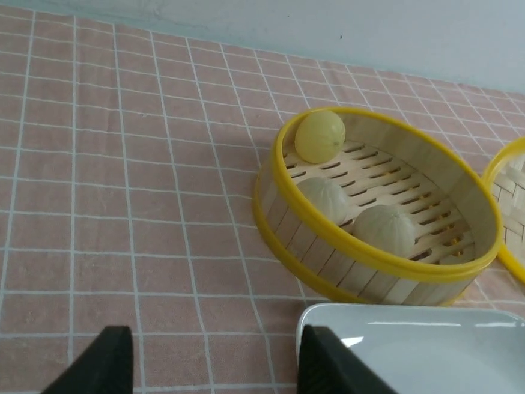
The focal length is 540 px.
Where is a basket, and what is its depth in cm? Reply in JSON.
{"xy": [392, 169], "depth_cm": 57.8}
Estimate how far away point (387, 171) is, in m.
0.573
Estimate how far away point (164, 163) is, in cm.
51.9
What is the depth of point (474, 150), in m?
0.712
